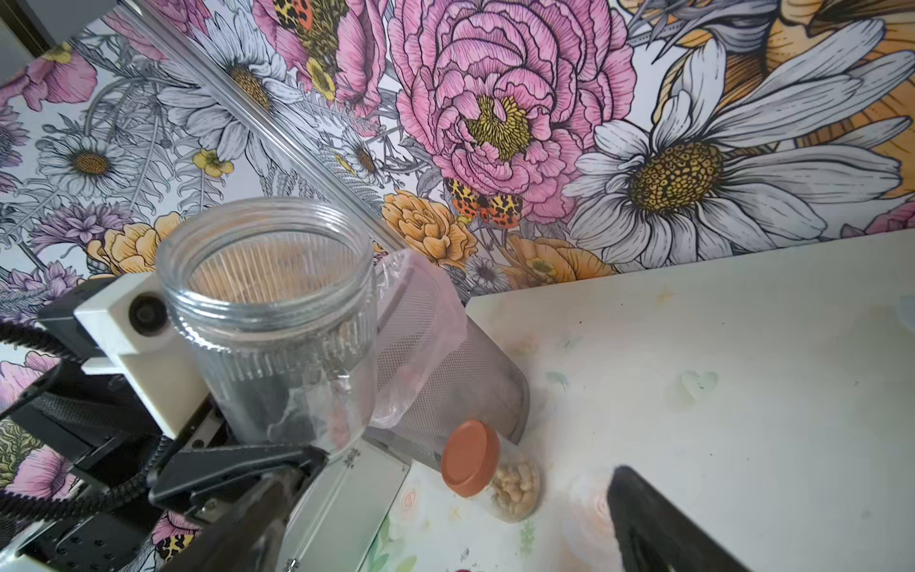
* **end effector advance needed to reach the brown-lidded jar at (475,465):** 18.9 centimeters
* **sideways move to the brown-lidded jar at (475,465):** Right by 2.9 centimeters
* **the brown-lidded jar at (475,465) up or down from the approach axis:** Down
